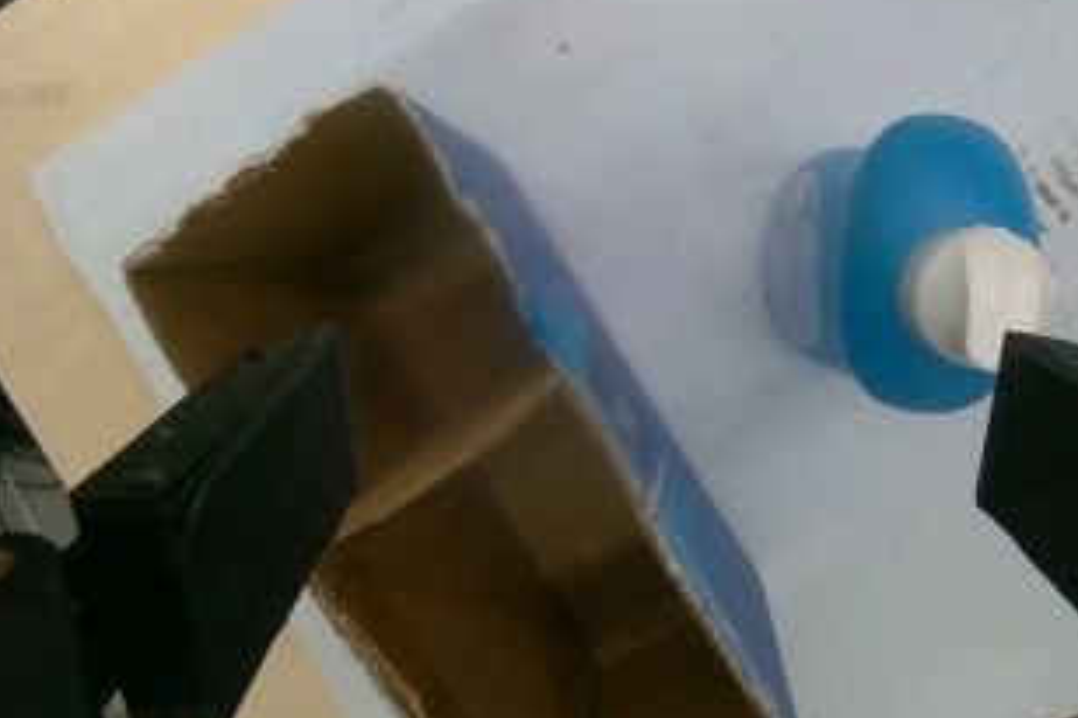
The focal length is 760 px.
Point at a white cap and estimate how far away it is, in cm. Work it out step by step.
Pixel: (978, 278)
Opposite edges: (928, 342), (1027, 243)
Size in pixels = √((1027 − 928)² + (342 − 243)²) = 140 px
True size ≈ 2.9 cm
Distance = focal length × true size ÷ size in pixels = 760 × 2.9 ÷ 140 = 15.7 cm
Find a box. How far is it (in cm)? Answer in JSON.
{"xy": [540, 590], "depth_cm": 36.1}
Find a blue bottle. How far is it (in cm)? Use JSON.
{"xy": [904, 267], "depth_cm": 18.6}
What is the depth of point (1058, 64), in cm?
34.5
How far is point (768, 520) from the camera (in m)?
0.375
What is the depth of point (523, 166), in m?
0.367
